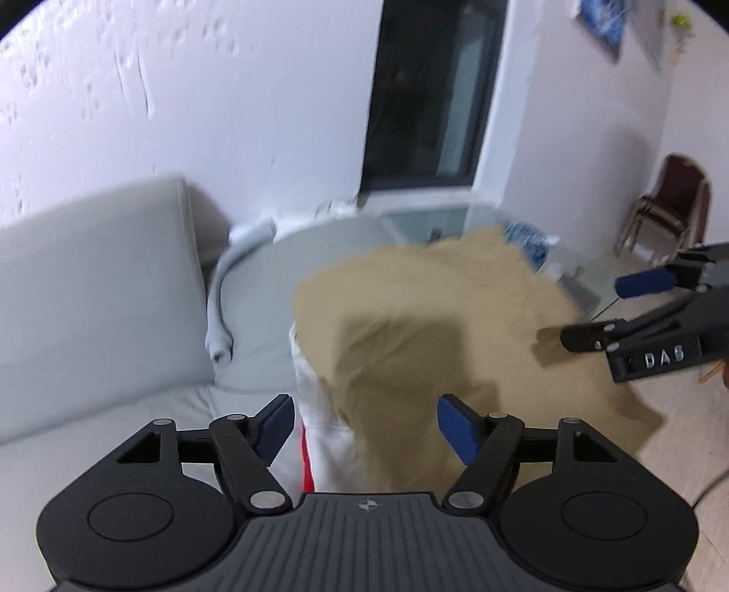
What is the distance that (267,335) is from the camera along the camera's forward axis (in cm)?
37.3

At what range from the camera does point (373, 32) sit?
475 millimetres

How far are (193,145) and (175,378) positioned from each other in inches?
14.63

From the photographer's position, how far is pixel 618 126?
118.7 centimetres

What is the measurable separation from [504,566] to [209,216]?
2.004ft

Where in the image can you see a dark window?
(433, 91)

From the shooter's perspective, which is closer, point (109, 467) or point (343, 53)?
point (109, 467)

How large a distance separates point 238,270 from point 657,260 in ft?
10.426

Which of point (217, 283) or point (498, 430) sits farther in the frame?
point (217, 283)

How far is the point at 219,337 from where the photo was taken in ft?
1.309

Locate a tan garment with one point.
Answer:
(433,328)

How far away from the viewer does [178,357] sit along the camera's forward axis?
411mm

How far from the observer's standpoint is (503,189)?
3.083ft

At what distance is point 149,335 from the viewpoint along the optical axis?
40.1cm

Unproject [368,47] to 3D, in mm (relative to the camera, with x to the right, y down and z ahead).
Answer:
(-8, -514, 495)

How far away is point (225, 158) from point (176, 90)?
15.9 cm

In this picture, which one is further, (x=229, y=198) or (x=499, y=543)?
(x=229, y=198)

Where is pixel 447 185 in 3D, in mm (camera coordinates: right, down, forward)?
(212, -368, 887)

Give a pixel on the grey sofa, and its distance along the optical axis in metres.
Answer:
(91, 292), 0.338 metres

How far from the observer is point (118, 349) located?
1.232 ft

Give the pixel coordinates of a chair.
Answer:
(670,205)
